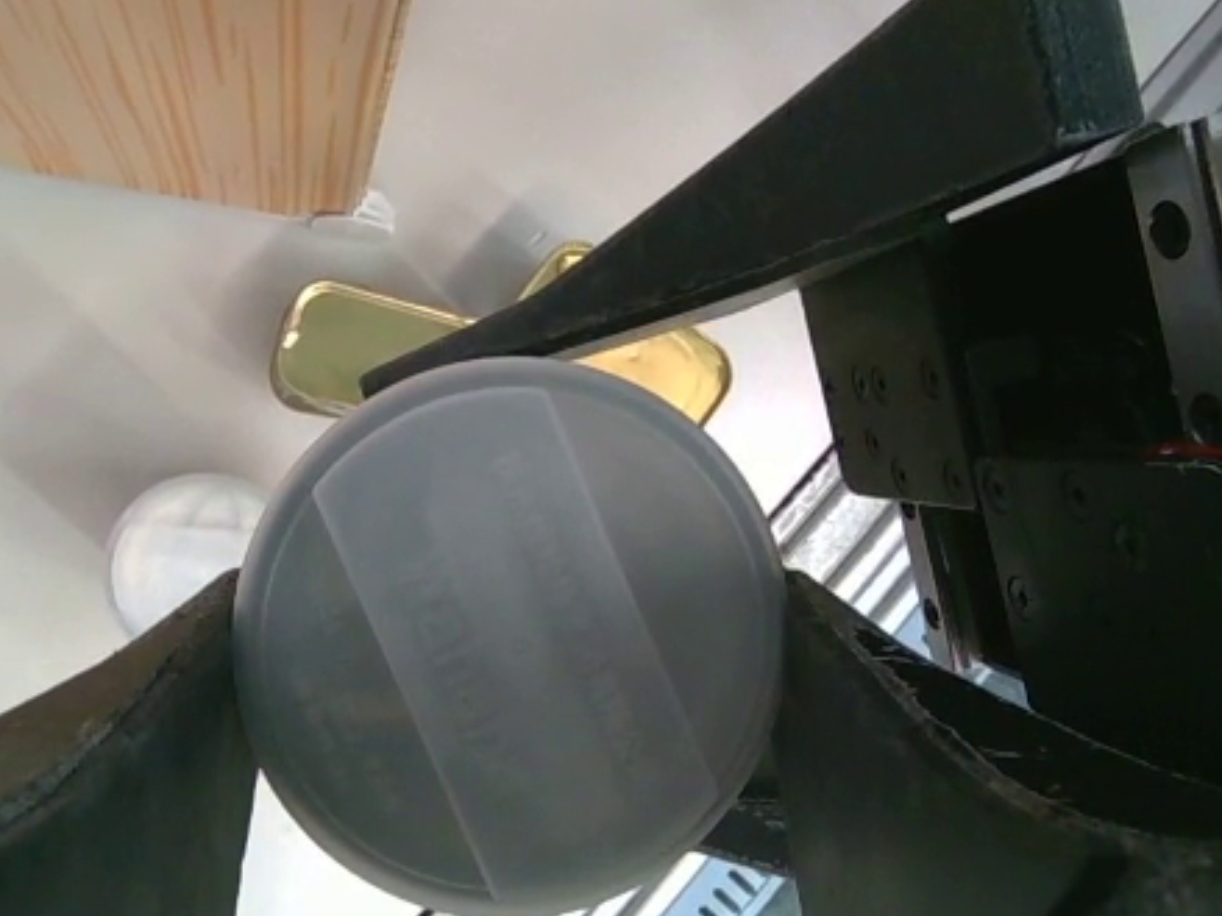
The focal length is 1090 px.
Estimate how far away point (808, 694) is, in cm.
11.9
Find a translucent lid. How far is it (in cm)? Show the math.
Pixel: (510, 599)
Edges: (509, 360), (509, 914)
Span in pixels = 914 - 360 = 554 px
Physical span ≈ 6.5 cm
Depth = focal length * physical span / span in pixels = 1090 * 6.5 / 554 = 12.8 cm
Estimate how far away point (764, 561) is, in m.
0.131
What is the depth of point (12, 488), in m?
0.459
